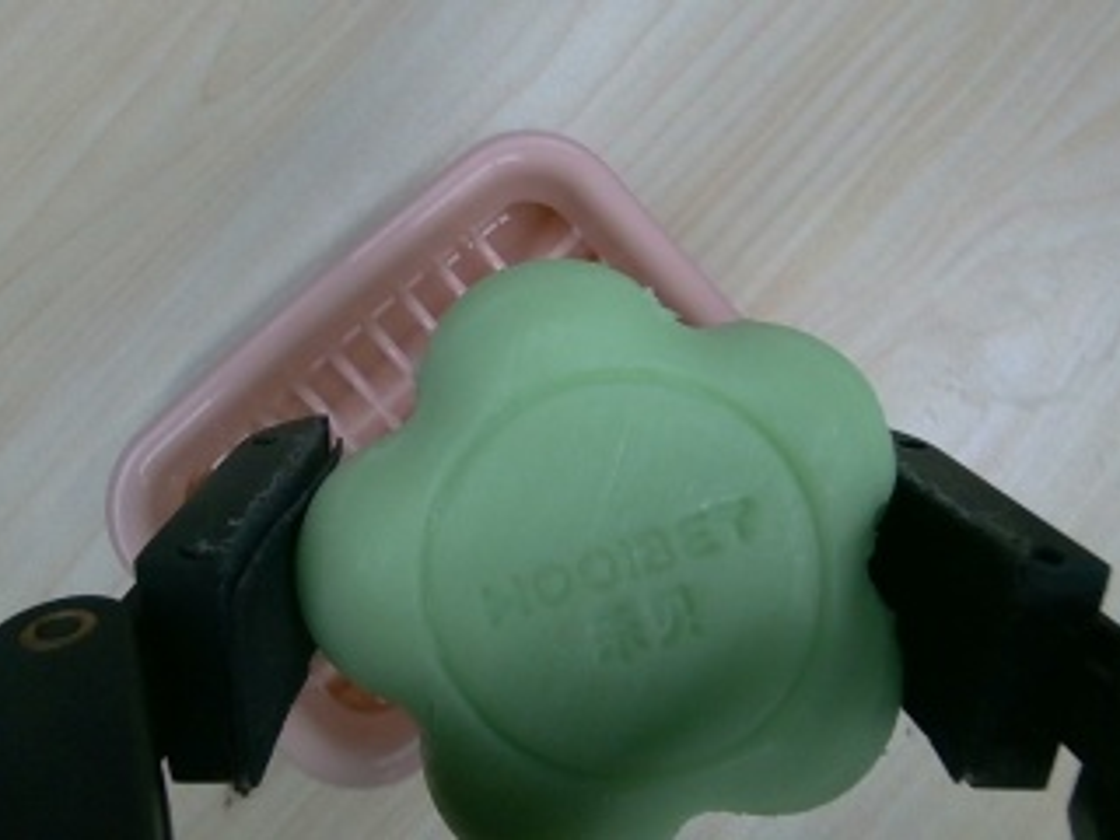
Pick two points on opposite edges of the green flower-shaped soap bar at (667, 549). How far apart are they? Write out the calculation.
True size ≈ 5.7 cm
Opposite edges: (302, 549), (869, 549)
Size in the image = 869 − 302 = 567 px
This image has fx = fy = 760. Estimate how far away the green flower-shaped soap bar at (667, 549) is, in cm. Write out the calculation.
Depth = focal length × true size ÷ size in the image = 760 × 5.7 ÷ 567 = 7.6 cm
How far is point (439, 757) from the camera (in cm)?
7.7
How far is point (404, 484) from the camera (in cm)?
7.4
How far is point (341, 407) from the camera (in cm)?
16.9
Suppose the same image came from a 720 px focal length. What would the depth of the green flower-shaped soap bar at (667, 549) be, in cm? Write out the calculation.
Depth = focal length × true size ÷ size in the image = 720 × 5.7 ÷ 567 = 7.2 cm
